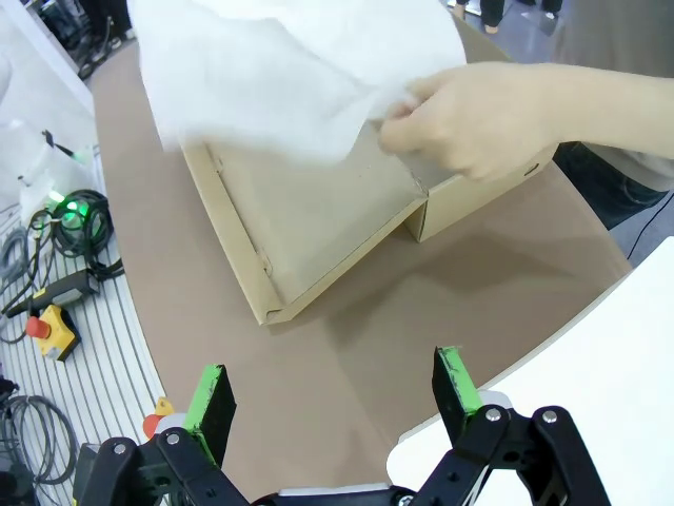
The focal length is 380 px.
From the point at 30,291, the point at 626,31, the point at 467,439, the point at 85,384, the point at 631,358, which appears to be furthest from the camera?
the point at 30,291

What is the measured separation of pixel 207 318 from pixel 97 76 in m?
0.67

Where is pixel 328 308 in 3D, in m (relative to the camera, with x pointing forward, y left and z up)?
(0.432, 0.010, -0.055)

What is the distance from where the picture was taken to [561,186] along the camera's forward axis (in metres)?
0.45

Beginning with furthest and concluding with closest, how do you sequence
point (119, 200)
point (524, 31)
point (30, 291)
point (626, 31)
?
1. point (524, 31)
2. point (30, 291)
3. point (119, 200)
4. point (626, 31)

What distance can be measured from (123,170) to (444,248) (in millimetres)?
515

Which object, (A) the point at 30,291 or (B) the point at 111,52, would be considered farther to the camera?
(B) the point at 111,52

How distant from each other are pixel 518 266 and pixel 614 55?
1.107 ft

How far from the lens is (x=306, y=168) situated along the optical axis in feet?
1.42

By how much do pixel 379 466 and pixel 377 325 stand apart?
15.7 centimetres

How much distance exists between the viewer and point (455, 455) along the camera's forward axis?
3.15 inches

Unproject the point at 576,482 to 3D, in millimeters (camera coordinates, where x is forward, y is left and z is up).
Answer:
(64, -54, -50)

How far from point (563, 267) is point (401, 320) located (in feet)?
0.70

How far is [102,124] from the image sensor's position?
60.8cm

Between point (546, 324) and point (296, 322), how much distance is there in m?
0.29

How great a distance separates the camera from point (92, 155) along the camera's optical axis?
77.3 cm

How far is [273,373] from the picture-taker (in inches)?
16.32

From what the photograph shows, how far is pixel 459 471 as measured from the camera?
75 millimetres

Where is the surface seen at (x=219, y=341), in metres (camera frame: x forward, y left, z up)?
(0.435, 0.141, -0.097)

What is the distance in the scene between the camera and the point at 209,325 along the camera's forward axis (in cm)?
44.4

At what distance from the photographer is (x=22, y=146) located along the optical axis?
20.97 inches

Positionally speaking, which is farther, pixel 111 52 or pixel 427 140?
pixel 111 52

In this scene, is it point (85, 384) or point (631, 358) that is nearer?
point (631, 358)
